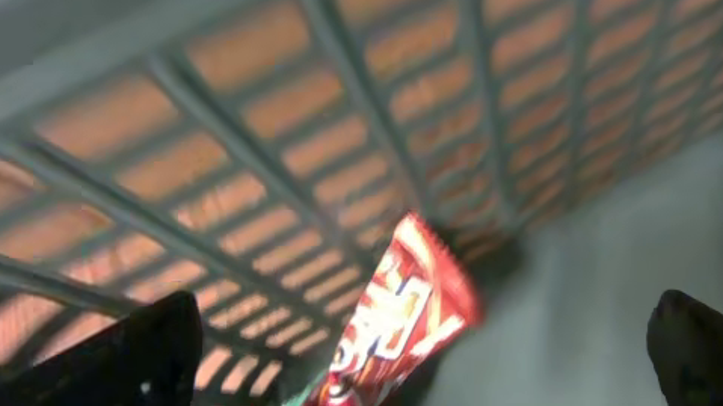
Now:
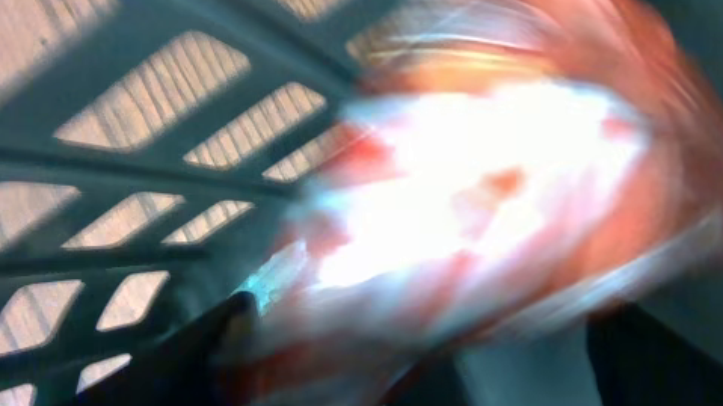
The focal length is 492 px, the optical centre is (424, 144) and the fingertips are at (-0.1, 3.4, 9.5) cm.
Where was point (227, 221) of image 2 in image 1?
[315, 342]
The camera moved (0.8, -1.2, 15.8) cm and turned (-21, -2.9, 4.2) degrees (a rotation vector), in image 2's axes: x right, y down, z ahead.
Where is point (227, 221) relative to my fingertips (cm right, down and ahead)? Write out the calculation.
Match in image 1: (315, 342)
Lens distortion: small
Without the rotation = (315, 342) rotated by (21, 2.9, -4.2) degrees = (355, 157)
Shift in x = 355 - 227 = 128 px
Pixels from centre = 355 - 424 = -69 px
Depth = (focal length * move right - pixels from centre * move ahead) / shift = (492 * 0.8 - (-69) * 15.8) / 128 = (393.6 - (-1090.2)) / 128 = 1483.8 / 128 = 11.6 cm
Right of the camera = (x - centre x) * depth / focal length = (227 - 424) * 11.6 / 492 = -4.6 cm
Down from the camera = (y - centre y) * depth / focal length = (221 - 144) * 11.6 / 492 = 1.8 cm
Offset = (right, down, depth) - fingertips = (-4.6, 1.8, 11.6) - (-0.1, 3.4, 9.5) = (-4.5, -1.6, 2.1) cm
Between the fingers? no
